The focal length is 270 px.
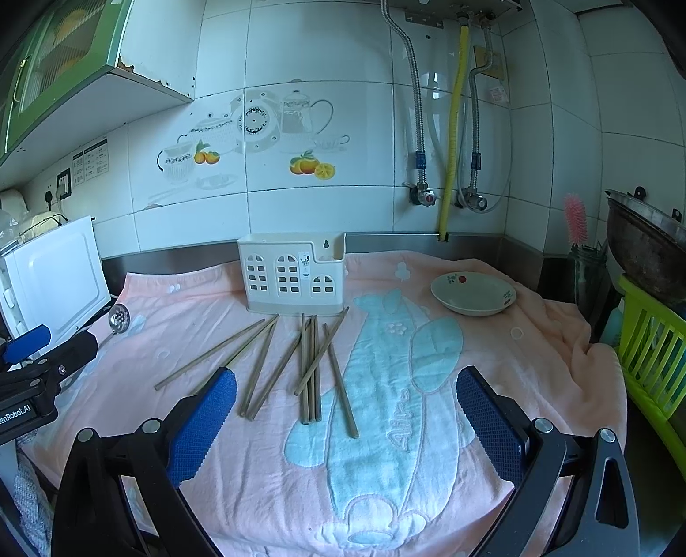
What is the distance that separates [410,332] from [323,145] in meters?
0.423

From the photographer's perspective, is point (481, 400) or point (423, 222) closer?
point (481, 400)

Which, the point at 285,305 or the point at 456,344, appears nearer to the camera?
the point at 456,344

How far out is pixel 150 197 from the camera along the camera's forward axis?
0.532m

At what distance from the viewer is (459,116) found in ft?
1.723

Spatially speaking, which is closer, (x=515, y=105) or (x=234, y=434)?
(x=234, y=434)

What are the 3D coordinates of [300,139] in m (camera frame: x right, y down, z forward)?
(-0.092, -0.302, 0.531)

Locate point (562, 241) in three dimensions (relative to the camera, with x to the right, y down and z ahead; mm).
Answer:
(522, -97, 489)

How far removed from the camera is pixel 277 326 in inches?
18.41

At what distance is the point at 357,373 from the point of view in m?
0.355

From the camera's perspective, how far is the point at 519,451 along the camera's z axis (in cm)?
5.2

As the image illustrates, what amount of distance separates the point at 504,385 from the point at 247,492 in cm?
33.2

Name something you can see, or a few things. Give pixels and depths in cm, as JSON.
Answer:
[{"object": "shallow bowl", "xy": [472, 292], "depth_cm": 54.7}]

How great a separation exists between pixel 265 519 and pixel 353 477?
9.6 centimetres

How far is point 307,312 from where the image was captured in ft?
1.636

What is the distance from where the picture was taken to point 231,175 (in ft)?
1.785

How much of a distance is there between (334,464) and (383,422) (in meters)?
0.078

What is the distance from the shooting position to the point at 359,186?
1.914ft
